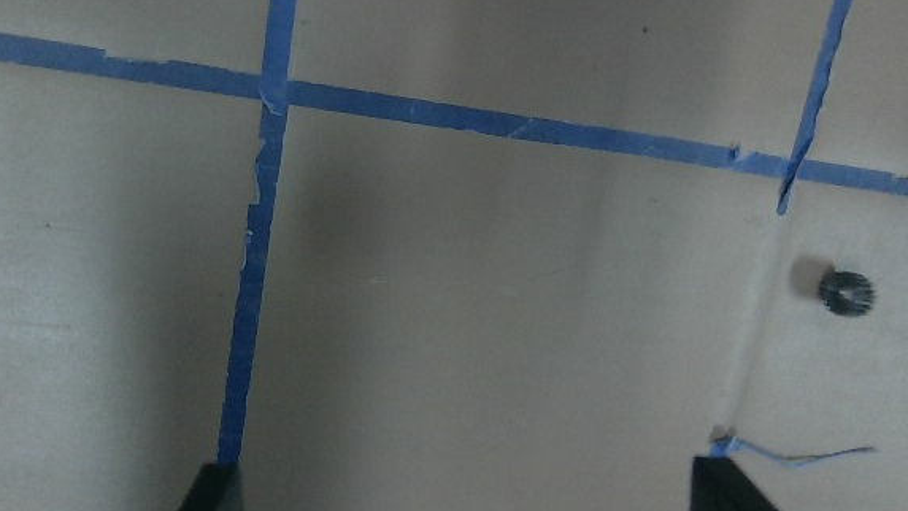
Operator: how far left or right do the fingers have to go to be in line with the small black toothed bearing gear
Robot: Right by 20.7 centimeters.
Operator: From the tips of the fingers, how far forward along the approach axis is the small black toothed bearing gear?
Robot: 20.4 centimeters.
